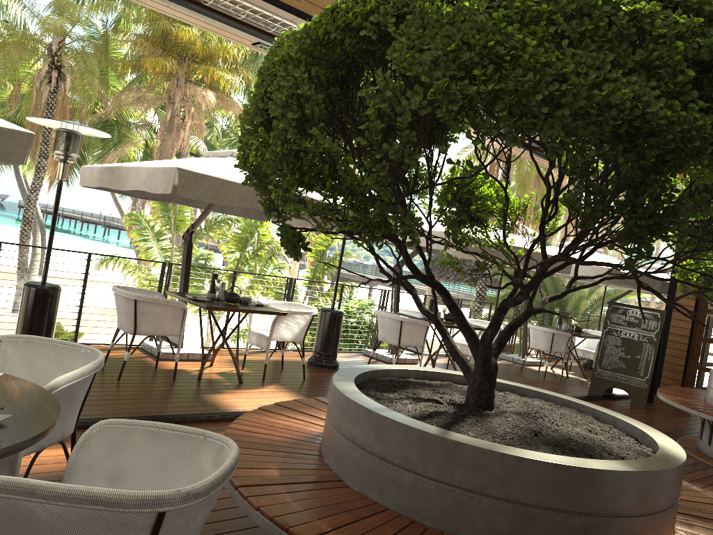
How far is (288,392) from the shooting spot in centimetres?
605

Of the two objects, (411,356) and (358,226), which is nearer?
(358,226)

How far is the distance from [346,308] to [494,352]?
12276mm

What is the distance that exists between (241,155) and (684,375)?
369 inches

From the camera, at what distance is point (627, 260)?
171 centimetres

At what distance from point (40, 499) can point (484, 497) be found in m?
1.42

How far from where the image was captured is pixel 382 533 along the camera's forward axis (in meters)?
2.11

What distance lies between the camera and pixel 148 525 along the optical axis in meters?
1.58

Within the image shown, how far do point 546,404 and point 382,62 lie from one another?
80.6 inches

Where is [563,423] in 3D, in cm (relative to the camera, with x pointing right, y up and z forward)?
(94, -77, 281)

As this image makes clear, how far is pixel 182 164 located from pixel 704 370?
8.56 metres

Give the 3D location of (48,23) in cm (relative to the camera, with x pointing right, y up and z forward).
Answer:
(-880, 663, 1764)

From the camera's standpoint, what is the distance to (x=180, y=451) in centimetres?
208

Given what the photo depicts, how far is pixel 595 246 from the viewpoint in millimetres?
2431

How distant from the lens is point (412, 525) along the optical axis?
87.5 inches

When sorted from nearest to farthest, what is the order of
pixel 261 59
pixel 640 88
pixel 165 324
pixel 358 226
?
1. pixel 640 88
2. pixel 358 226
3. pixel 165 324
4. pixel 261 59

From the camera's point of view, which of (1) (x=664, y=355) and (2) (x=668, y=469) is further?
(1) (x=664, y=355)

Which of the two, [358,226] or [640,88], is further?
[358,226]

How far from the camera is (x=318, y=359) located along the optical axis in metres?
7.54

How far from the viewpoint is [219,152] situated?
6.10 meters

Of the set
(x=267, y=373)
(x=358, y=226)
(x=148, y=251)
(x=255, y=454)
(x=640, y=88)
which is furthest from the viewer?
(x=148, y=251)

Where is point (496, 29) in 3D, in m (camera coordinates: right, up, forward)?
(0.39, 0.63, 1.71)

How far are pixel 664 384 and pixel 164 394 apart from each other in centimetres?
808
